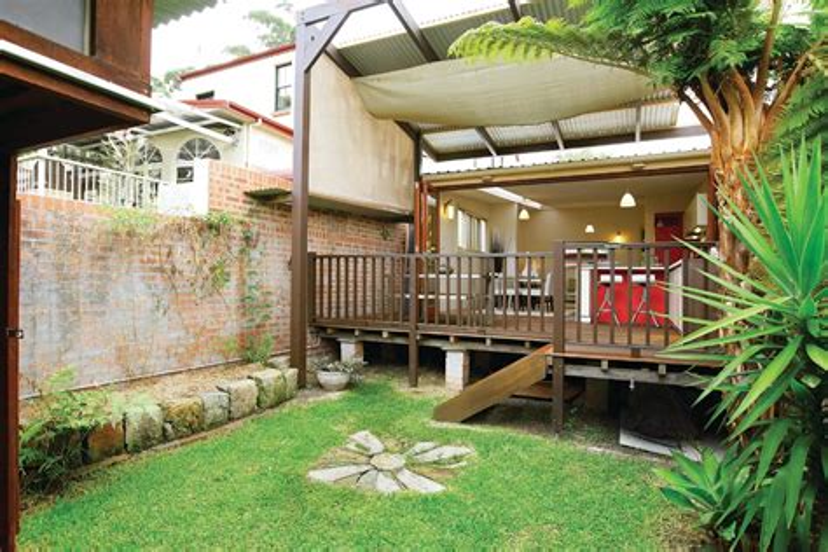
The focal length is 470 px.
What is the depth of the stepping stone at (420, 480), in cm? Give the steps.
Opposite edges: (397, 471), (441, 491)
Physical size ≈ 38.6 cm
Apparent size = sqrt((441 - 397)^2 + (491 - 471)^2) = 48 px
Depth = focal length * physical size / apparent size = 470 * 38.6 / 48 = 378.0 cm
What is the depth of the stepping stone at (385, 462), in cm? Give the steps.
Opposite edges: (368, 461), (405, 463)
Physical size ≈ 32.5 cm
Apparent size = sqrt((405 - 368)^2 + (463 - 461)^2) = 37 px
Depth = focal length * physical size / apparent size = 470 * 32.5 / 37 = 412.8 cm
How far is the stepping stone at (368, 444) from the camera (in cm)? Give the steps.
Opposite edges: (348, 436), (385, 449)
Physical size ≈ 37.9 cm
Apparent size = sqrt((385 - 348)^2 + (449 - 436)^2) = 39 px
Depth = focal length * physical size / apparent size = 470 * 37.9 / 39 = 456.7 cm
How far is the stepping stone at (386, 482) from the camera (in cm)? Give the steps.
Opposite edges: (375, 488), (401, 488)
Physical size ≈ 20.6 cm
Apparent size = 401 - 375 = 26 px
Depth = focal length * physical size / apparent size = 470 * 20.6 / 26 = 372.4 cm
